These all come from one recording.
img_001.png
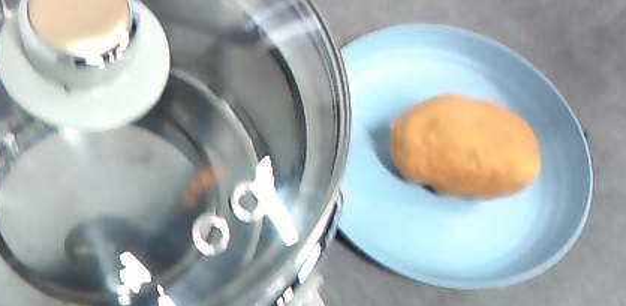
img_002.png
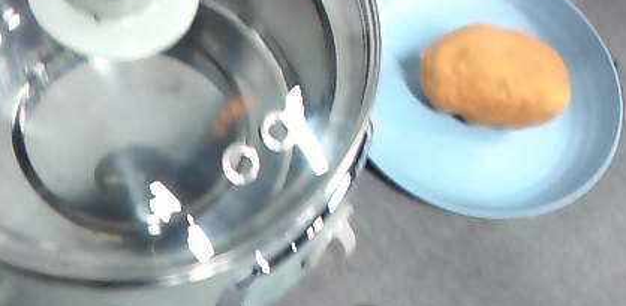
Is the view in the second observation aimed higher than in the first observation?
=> No.
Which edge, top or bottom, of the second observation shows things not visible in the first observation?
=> Bottom.
